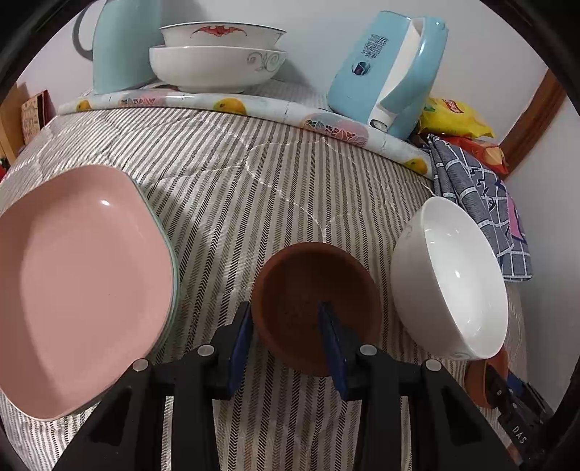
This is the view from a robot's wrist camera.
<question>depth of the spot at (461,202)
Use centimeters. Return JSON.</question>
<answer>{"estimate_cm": 19.9}</answer>
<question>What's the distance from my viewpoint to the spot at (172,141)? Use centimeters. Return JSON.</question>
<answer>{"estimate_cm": 17.9}</answer>
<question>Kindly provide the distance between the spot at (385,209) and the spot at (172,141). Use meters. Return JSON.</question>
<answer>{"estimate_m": 0.223}</answer>
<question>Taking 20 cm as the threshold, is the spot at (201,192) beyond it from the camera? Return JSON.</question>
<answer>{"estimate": false}</answer>
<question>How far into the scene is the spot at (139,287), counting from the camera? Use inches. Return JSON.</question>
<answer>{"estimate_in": 4.2}</answer>
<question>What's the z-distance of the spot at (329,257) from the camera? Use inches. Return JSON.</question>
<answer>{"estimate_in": 4.8}</answer>
